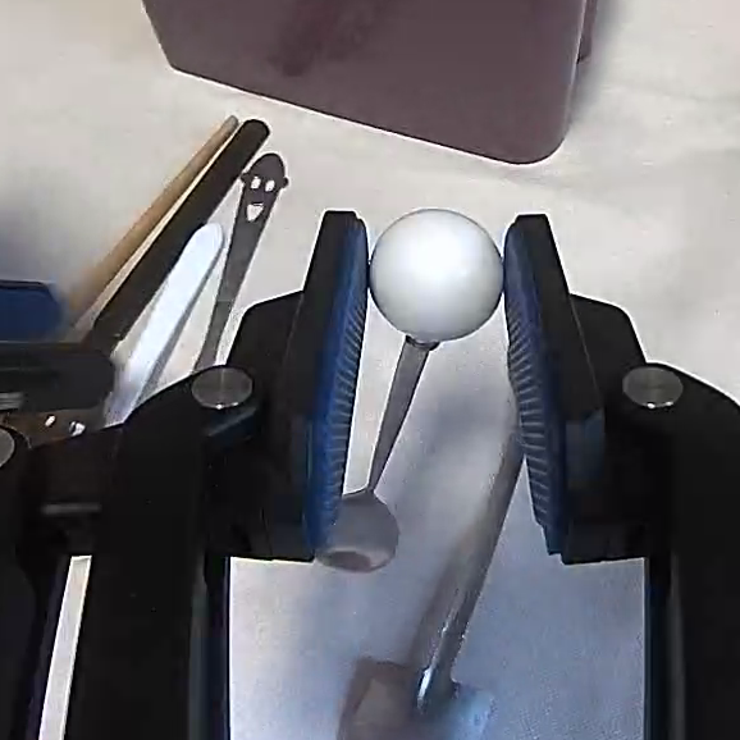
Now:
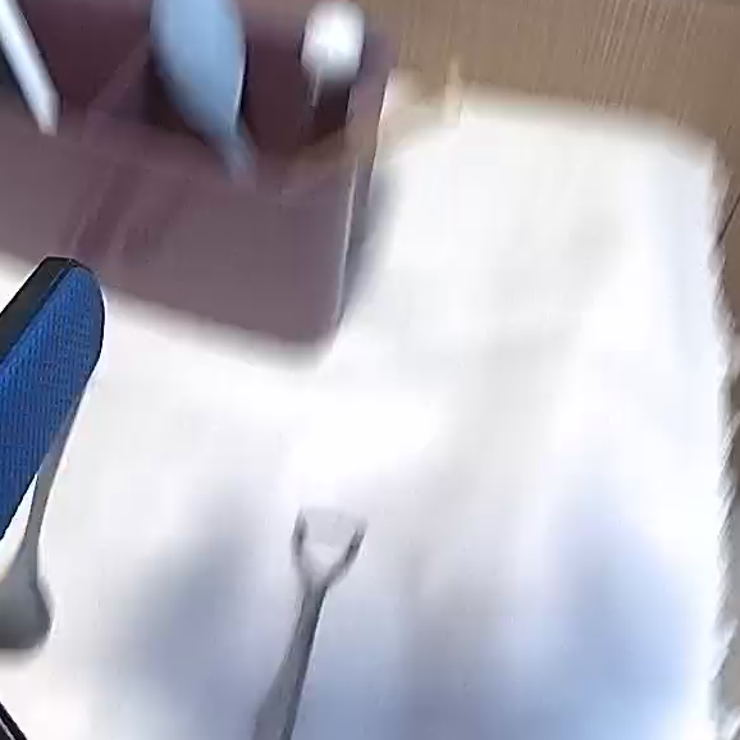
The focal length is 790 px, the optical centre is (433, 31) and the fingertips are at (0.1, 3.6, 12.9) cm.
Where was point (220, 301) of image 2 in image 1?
[441, 113]
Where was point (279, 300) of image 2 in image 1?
[504, 102]
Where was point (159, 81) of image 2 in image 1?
out of view
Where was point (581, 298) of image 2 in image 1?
out of view
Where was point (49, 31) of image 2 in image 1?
out of view
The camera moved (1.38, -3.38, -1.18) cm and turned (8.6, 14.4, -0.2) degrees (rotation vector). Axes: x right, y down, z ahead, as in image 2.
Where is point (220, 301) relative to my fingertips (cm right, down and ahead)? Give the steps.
Same point in image 1: (441, 113)
Lens distortion: too large to triangulate
Estimated depth ≈ 27.7 cm
Right of the camera ≈ -8.0 cm
Down from the camera ≈ 10.1 cm
From the fingertips = (right, down, depth) − fingertips = (-8.0, 10.1, 27.7) − (0.1, 3.6, 12.9) = (-8.1, 6.5, 14.8) cm
Would closing now pinch that exact spot? no
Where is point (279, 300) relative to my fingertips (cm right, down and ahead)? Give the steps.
Same point in image 1: (504, 102)
Lens distortion: too large to triangulate
Estimated depth ≈ 27.1 cm
Right of the camera ≈ -5.6 cm
Down from the camera ≈ 9.7 cm
From the fingertips = (right, down, depth) − fingertips = (-5.6, 9.7, 27.1) − (0.1, 3.6, 12.9) = (-5.7, 6.1, 14.2) cm
Would closing now pinch that exact spot? no
